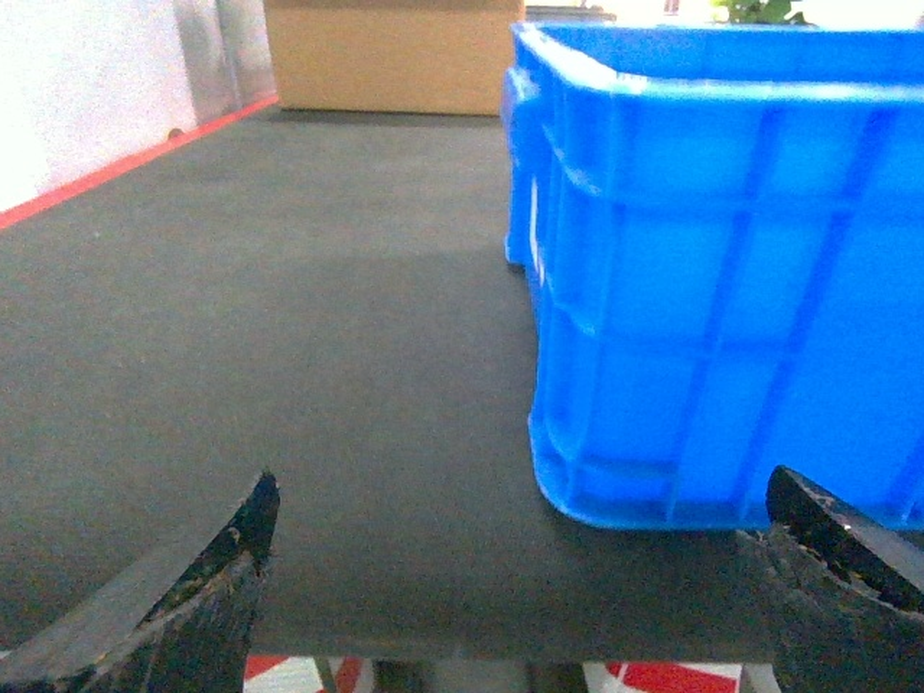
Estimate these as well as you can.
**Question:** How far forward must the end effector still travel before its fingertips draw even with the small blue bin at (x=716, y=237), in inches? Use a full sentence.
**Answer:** To be level with the small blue bin at (x=716, y=237), the gripper must still advance 3.7 in.

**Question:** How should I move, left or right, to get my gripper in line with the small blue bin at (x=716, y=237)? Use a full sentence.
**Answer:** Horizontally, the small blue bin at (x=716, y=237) is offset from the gripper to the right.

